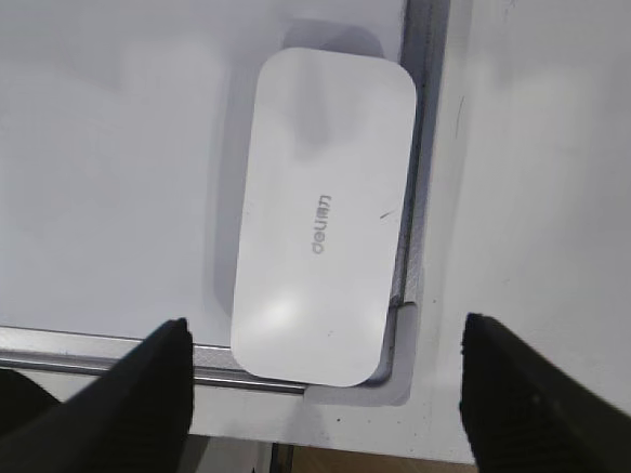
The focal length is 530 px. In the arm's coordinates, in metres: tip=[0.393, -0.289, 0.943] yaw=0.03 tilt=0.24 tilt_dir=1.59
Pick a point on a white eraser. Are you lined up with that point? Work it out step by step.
White eraser: at (323, 228)
Where the gripper would land: (320, 263)
Offset right in the image ≈ 0.001 m
Offset up in the image ≈ 0.014 m
Image right, in the arm's axes = (cos(yaw), sin(yaw)) = (cos(0.03), sin(0.03)) = (1.000, 0.030)
Image up, in the arm's axes = (-sin(yaw), cos(yaw)) = (-0.030, 1.000)
Move = offset right × image right + offset up × image up = 0.001 × (1.000, 0.030) + 0.014 × (-0.030, 1.000) = (0.001, 0.014) m
Goal = tip + move = (0.393, -0.289) + (0.001, 0.014) = (0.394, -0.275) m
Distance to move = √(0.001² + 0.014²) = 0.014 m
Lined up (within 0.02 m)? 0.014 < 0.02, so yes
